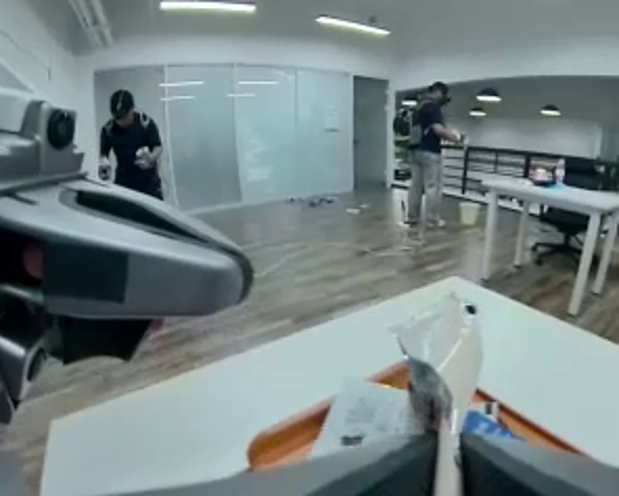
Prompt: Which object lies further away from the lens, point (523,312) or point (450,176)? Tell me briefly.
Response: That's point (450,176).

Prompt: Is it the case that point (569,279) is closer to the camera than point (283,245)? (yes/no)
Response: Yes.

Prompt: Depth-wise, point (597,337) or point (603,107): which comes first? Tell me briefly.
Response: That would be point (597,337).

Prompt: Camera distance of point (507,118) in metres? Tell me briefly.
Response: Close to 4.92m.

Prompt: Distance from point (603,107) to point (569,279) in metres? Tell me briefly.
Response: It comes to 4.04m.

